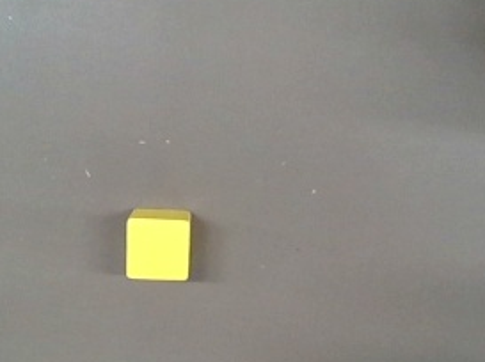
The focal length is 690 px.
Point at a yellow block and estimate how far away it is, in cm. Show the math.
Pixel: (155, 235)
Edges: (159, 210), (159, 279)
Size in pixels = 279 − 210 = 69 px
Actual size ≈ 5.6 cm
Depth = focal length × actual size / size in pixels = 690 × 5.6 / 69 = 56.0 cm
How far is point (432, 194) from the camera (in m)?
0.58
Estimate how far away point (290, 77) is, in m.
0.57
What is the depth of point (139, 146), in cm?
58.4
